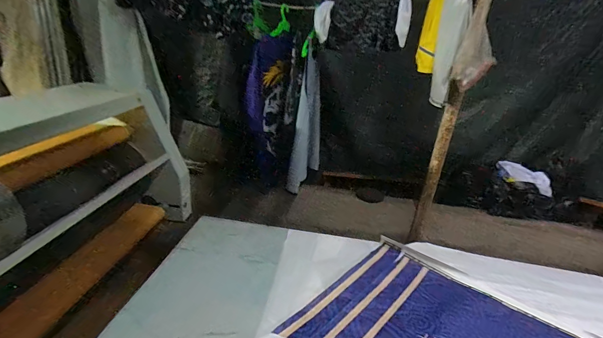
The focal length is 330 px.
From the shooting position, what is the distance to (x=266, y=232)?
4.118 ft

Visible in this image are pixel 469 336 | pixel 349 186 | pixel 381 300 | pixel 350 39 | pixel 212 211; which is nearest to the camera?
pixel 469 336

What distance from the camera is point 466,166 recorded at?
1.987m

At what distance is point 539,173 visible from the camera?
66.86 inches

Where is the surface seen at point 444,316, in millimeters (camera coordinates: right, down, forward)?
(405, 418, 900)

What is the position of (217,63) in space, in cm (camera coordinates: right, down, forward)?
(-39.8, -50.2, 158.5)

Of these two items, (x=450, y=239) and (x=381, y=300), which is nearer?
(x=381, y=300)

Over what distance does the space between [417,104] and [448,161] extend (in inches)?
26.28

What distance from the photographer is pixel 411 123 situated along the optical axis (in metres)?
1.551

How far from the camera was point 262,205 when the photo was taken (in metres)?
1.667

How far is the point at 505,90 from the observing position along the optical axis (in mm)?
1811

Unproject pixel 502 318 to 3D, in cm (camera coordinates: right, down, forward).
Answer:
(57.8, 43.2, 90.4)

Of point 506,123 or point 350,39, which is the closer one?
point 350,39

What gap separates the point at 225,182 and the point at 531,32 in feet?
5.824

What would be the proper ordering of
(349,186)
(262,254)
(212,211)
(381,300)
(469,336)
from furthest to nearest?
(349,186), (212,211), (262,254), (381,300), (469,336)

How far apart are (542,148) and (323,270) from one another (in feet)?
5.144

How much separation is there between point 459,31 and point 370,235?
1078 millimetres

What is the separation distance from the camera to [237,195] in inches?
63.24

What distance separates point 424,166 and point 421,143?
0.115 meters

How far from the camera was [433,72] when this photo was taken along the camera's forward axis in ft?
4.381

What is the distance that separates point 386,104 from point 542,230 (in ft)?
3.850

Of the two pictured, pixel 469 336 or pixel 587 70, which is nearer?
pixel 469 336

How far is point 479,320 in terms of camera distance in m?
0.890
